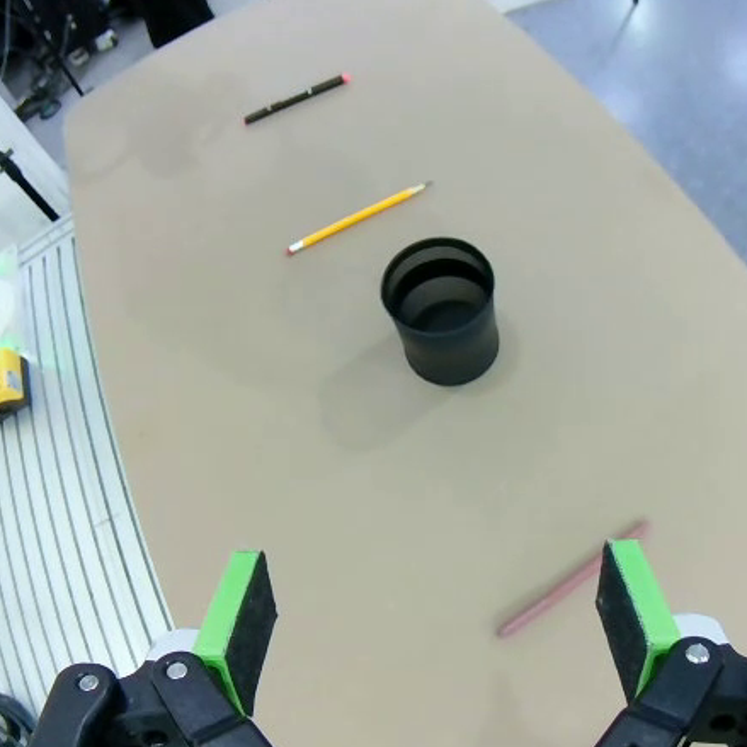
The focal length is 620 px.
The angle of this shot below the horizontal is 64°.
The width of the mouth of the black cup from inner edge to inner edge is 8 centimetres.
